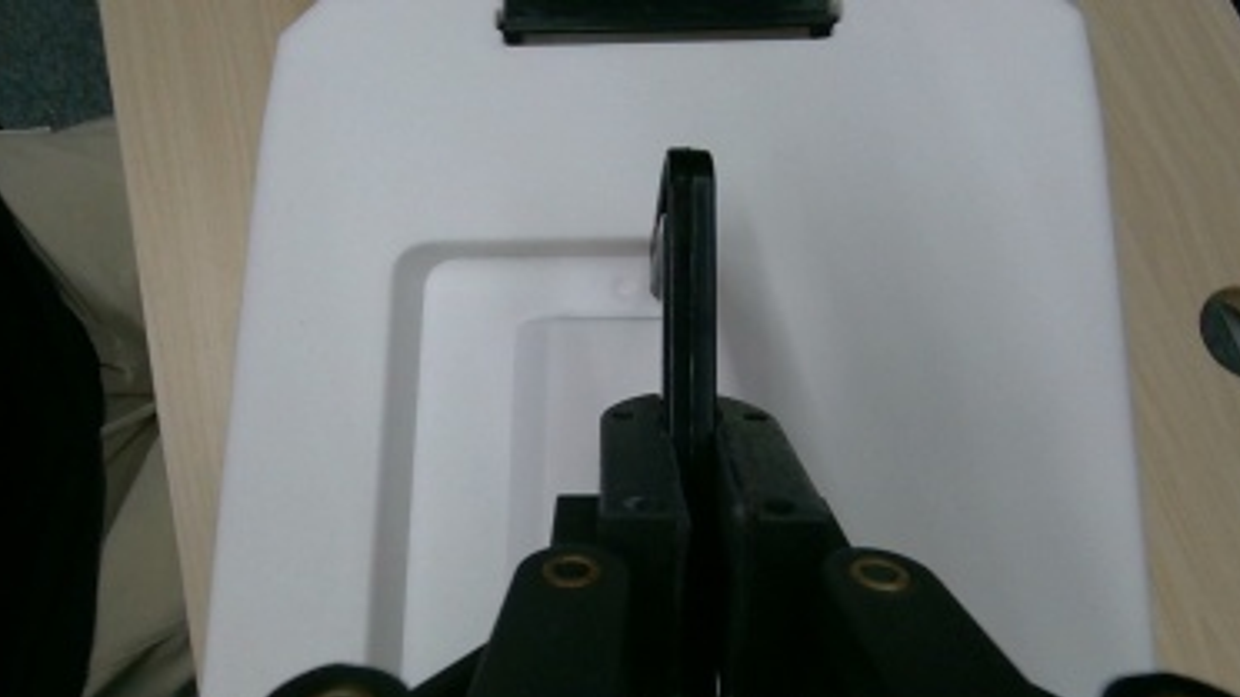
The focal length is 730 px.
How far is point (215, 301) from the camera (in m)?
0.340
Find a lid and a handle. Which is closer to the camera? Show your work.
Lid: pixel (935, 265), depth ≈ 15.1 cm
Handle: pixel (688, 265), depth ≈ 10.1 cm
Depths: 10.1 < 15.1
Closer to the camera: handle
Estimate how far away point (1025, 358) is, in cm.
14.1
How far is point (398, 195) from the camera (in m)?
0.161
